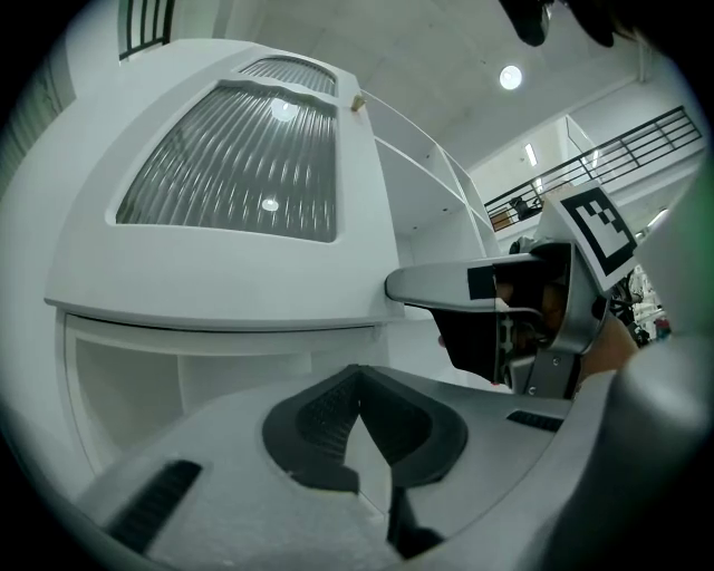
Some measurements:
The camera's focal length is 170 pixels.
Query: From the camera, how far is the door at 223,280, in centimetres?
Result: 9.8 centimetres
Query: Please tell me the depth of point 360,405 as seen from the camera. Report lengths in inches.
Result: 3.8 inches
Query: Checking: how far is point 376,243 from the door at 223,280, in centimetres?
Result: 12.4 centimetres
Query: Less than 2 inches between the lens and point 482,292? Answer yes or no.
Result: no
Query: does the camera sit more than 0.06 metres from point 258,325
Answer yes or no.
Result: yes
